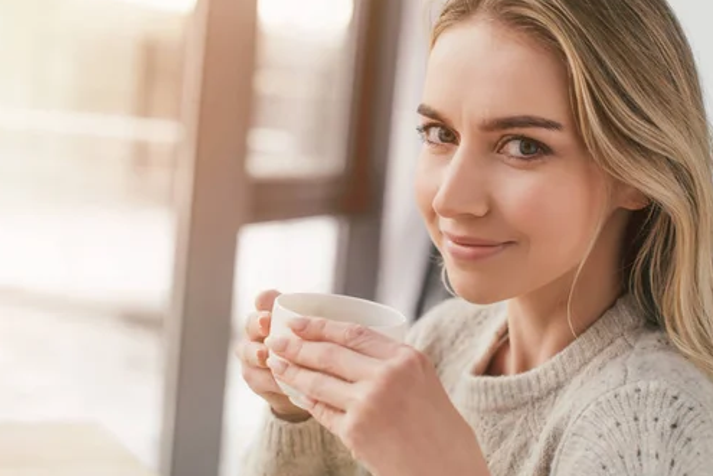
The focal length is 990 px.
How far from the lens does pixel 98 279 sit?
334 centimetres

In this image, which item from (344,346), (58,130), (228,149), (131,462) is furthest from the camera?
(58,130)

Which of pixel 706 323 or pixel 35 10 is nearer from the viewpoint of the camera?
pixel 706 323

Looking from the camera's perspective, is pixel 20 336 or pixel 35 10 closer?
pixel 35 10

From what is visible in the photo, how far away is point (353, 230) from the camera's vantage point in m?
2.79

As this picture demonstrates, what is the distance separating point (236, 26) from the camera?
2.07 metres

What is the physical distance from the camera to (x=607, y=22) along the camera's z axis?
922 mm

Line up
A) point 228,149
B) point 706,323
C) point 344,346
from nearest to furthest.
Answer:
point 344,346
point 706,323
point 228,149

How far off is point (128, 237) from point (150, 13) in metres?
0.86

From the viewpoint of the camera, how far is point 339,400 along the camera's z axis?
2.66ft

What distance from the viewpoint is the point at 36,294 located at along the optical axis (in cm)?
351

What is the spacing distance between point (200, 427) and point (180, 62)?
84cm

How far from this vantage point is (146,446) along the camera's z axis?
3.03 meters

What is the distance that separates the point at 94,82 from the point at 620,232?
68.3 inches

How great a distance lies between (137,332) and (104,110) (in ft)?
4.08

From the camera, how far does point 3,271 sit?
11.0ft

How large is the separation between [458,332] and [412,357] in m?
0.50

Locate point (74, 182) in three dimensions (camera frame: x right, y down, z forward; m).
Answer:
(-0.80, -0.16, 2.80)

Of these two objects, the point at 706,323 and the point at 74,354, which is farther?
the point at 74,354

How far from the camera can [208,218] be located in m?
2.13

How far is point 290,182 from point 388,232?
439 mm

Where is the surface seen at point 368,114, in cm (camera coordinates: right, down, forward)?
(3, -34, 270)

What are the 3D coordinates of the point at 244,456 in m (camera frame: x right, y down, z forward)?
(-0.15, 0.29, 1.30)
